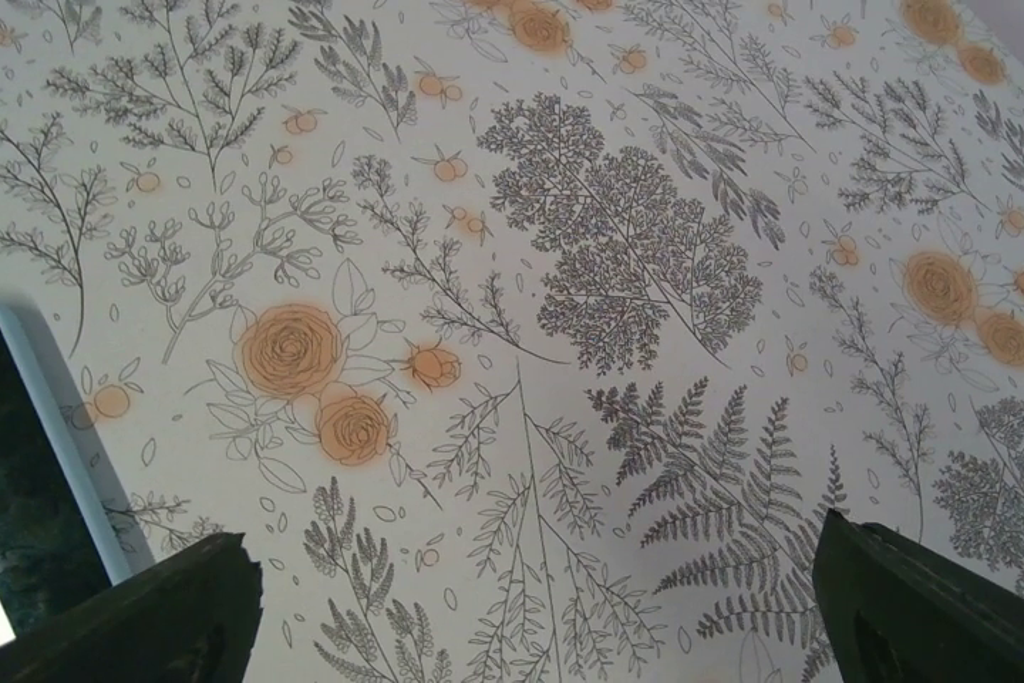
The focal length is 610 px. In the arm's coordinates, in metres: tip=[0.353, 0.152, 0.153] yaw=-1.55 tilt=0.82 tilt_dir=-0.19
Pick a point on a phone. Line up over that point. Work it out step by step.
Phone: pixel (26, 548)
Spot straight below the gripper: (472, 569)
Error right in the picture ≈ -0.149 m
Error up in the picture ≈ 0.005 m
Picture right, in the arm's axes = (cos(yaw), sin(yaw)) = (cos(-1.55), sin(-1.55)) = (0.021, -1.000)
Picture up, in the arm's axes = (-sin(yaw), cos(yaw)) = (1.000, 0.021)
Move = error right × picture right + error up × picture up = -0.149 × (0.021, -1.000) + 0.005 × (1.000, 0.021) = (0.002, 0.149) m
Target = tip + move = (0.353, 0.152) + (0.002, 0.149) = (0.355, 0.301) m
Length of the move = √(0.002² + 0.149²) = 0.149 m
Already lined up (within 0.02 m)? 0.149 ≥ 0.02, so no
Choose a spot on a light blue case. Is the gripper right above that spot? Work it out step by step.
Light blue case: pixel (101, 532)
Spot straight below the gripper: (472, 569)
Error right in the picture ≈ -0.128 m
Error up in the picture ≈ 0.011 m
Picture right, in the arm's axes = (cos(yaw), sin(yaw)) = (cos(-1.55), sin(-1.55)) = (0.021, -1.000)
Picture up, in the arm's axes = (-sin(yaw), cos(yaw)) = (1.000, 0.021)
Move = error right × picture right + error up × picture up = -0.128 × (0.021, -1.000) + 0.011 × (1.000, 0.021) = (0.008, 0.128) m
Target = tip + move = (0.353, 0.152) + (0.008, 0.128) = (0.361, 0.280) m
Length of the move = √(0.008² + 0.128²) = 0.128 m
Lined up (within 0.02 m)? 0.128 ≥ 0.02, so no
